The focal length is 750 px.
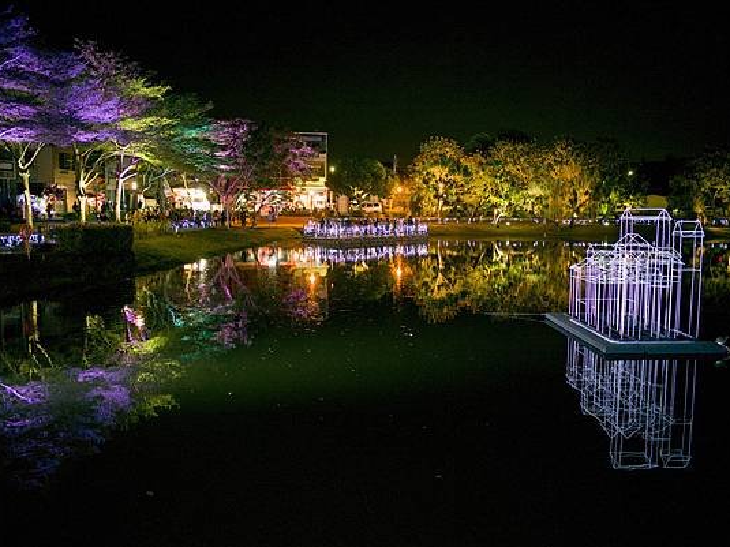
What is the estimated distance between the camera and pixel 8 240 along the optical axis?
25121 mm

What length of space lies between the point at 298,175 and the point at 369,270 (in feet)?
89.4

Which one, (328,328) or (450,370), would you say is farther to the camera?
(328,328)

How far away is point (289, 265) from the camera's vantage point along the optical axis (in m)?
29.6

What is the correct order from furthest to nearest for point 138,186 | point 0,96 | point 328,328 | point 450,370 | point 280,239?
1. point 138,186
2. point 280,239
3. point 0,96
4. point 328,328
5. point 450,370

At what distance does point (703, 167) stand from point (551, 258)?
129ft

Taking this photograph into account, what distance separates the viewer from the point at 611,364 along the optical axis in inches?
465

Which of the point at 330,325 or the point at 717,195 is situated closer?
the point at 330,325

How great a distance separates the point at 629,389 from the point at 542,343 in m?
3.57

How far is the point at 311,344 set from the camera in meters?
13.4

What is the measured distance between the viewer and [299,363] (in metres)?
11.8

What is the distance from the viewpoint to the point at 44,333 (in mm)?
14257

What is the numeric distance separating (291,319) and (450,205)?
159 ft

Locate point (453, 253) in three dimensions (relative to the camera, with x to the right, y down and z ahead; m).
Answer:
(4.53, -1.05, 38.18)

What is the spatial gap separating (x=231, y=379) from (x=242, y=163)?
38342 mm

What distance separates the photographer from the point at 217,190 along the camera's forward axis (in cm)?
5076

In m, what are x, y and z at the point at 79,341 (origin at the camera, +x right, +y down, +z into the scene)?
(-5.10, 1.22, 13.43)

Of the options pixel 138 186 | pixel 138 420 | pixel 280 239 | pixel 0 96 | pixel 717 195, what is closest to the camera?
pixel 138 420

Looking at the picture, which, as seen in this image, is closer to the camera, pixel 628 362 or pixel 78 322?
pixel 628 362

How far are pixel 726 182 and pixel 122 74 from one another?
54.8 meters

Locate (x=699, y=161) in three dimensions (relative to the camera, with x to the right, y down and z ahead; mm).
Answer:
(30298, -10142, 67449)

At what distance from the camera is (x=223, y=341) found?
44.5ft

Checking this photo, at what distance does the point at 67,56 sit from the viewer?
907 inches
